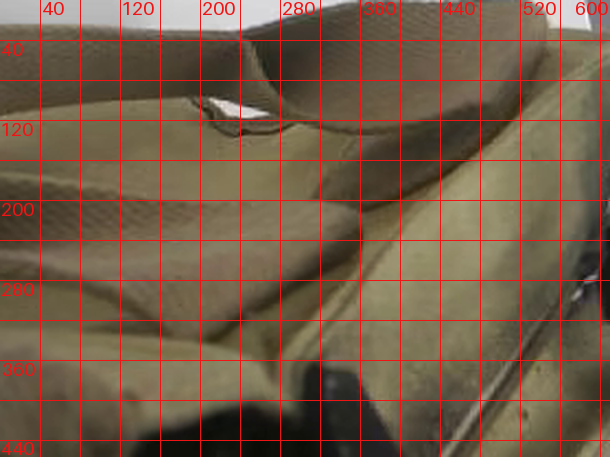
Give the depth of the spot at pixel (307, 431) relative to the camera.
approximately 10.5 cm

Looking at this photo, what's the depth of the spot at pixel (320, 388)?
approximately 11.2 cm

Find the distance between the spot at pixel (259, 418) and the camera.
approximately 10.2 cm

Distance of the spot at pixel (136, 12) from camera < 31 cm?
no

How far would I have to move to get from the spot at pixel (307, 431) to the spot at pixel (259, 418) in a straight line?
approximately 0.5 cm

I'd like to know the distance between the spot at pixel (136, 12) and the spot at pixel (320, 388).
approximately 32.8 cm

